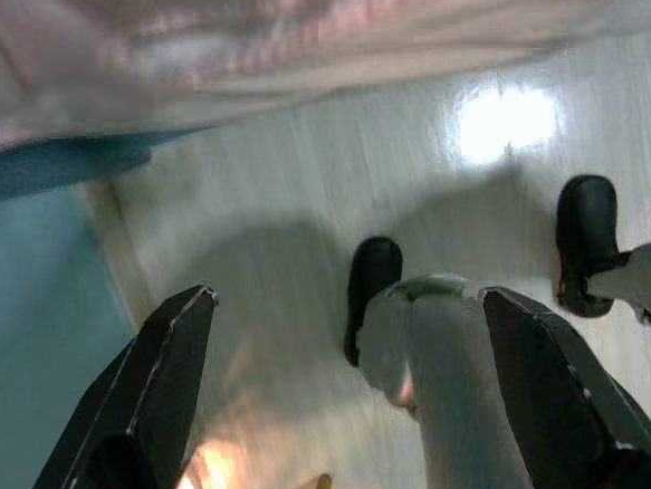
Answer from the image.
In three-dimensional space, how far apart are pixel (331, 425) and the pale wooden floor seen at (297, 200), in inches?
13.6 inches
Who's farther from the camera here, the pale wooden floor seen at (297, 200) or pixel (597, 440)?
the pale wooden floor seen at (297, 200)
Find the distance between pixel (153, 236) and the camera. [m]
0.647 metres
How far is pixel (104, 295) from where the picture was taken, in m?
0.630 metres
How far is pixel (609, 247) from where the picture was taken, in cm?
60.2 centimetres
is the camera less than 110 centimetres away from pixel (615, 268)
yes
